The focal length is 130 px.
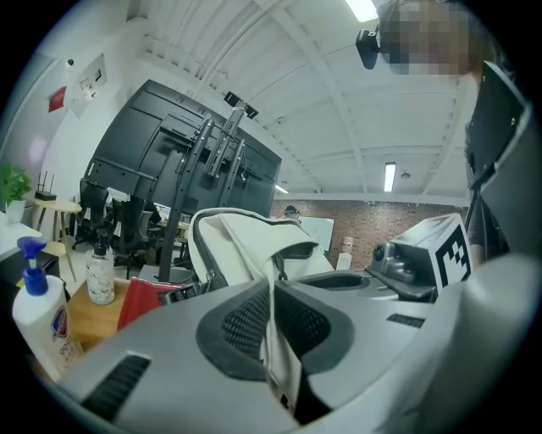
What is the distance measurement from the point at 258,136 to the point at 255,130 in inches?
6.15

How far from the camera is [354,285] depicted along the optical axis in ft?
0.39

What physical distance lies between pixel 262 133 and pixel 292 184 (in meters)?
2.56

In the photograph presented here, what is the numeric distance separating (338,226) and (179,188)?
4.27 meters

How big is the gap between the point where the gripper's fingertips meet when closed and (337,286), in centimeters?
7.6

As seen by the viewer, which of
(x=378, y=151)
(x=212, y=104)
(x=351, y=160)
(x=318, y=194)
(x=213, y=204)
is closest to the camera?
(x=213, y=204)

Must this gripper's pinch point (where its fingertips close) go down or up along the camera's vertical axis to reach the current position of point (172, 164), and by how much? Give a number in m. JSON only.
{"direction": "up", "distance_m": 0.313}

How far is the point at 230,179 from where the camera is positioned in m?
0.66

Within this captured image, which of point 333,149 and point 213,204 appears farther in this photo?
point 333,149

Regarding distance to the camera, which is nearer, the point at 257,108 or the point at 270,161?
the point at 270,161

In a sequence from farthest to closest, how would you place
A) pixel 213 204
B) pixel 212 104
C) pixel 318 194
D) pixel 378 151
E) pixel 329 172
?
pixel 318 194 → pixel 329 172 → pixel 378 151 → pixel 212 104 → pixel 213 204

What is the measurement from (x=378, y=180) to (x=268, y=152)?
369.3 centimetres

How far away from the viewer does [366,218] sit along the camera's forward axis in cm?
336.0

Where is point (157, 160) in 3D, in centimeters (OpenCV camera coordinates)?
(-58.1, -27.6, 49.7)

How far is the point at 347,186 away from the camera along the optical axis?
392.5cm

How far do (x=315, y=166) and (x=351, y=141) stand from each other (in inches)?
58.73

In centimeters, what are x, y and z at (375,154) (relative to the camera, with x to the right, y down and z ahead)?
(225.3, -129.0, 214.6)

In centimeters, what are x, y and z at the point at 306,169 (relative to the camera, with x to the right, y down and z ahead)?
(106.4, -134.6, 365.8)

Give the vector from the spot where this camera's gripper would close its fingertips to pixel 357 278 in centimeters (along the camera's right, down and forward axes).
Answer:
(9.0, 1.9, 1.0)

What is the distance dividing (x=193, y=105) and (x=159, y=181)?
0.54 meters

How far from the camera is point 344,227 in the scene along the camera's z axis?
3.71 meters

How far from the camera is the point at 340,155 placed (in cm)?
254.1

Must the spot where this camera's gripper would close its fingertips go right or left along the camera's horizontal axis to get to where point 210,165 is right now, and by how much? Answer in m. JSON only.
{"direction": "left", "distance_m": 0.326}

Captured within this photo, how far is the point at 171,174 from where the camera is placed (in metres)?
0.54

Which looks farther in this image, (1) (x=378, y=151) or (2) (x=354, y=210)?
(2) (x=354, y=210)

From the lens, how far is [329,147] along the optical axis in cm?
245.9

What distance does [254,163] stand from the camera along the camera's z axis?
0.81 metres
